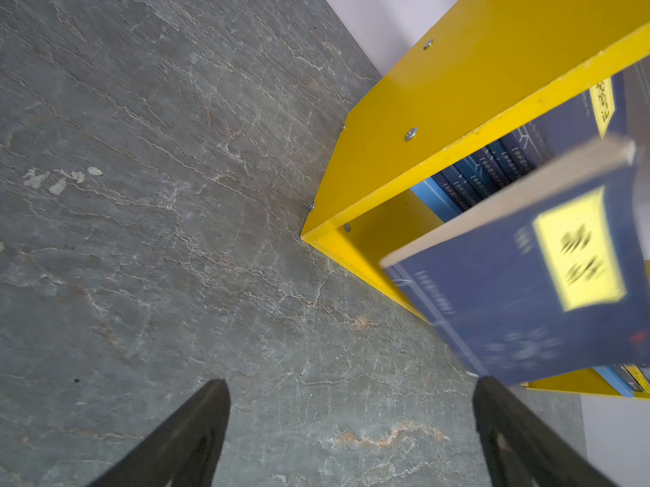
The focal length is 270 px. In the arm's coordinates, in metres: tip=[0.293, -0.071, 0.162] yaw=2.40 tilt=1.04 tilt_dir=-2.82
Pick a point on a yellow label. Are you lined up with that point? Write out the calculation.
Yellow label: pixel (570, 229)
Where the gripper would land if lowered straight down: (211, 378)
Error right in the picture ~ 0.110 m
Error up in the picture ~ 0.071 m
Picture right, in the arm's axes = (cos(yaw), sin(yaw)) = (cos(2.40), sin(2.40)) = (-0.737, 0.675)
Picture up, in the arm's axes = (-sin(yaw), cos(yaw)) = (-0.675, -0.737)
Move = error right * picture right + error up * picture up = 0.110 * (-0.737, 0.675) + 0.071 * (-0.675, -0.737) = (-0.129, 0.022) m
Goal = tip + move = (0.293, -0.071) + (-0.129, 0.022) = (0.164, -0.049) m
Length of the move = sqrt((-0.129)**2 + 0.022**2) = 0.131 m
Lined up (within 0.02 m)? 0.131 >= 0.02, so no
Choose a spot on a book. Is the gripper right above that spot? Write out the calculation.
Book: pixel (526, 283)
Where the gripper would land if lowered straight down: (211, 378)
Error right in the picture ~ 0.132 m
Error up in the picture ~ 0.053 m
Picture right, in the arm's axes = (cos(yaw), sin(yaw)) = (cos(2.40), sin(2.40)) = (-0.737, 0.675)
Picture up, in the arm's axes = (-sin(yaw), cos(yaw)) = (-0.675, -0.737)
Move = error right * picture right + error up * picture up = 0.132 * (-0.737, 0.675) + 0.053 * (-0.675, -0.737) = (-0.133, 0.050) m
Goal = tip + move = (0.293, -0.071) + (-0.133, 0.050) = (0.160, -0.021) m
Length of the move = sqrt((-0.133)**2 + 0.050**2) = 0.142 m
Lined up (within 0.02 m)? 0.142 >= 0.02, so no
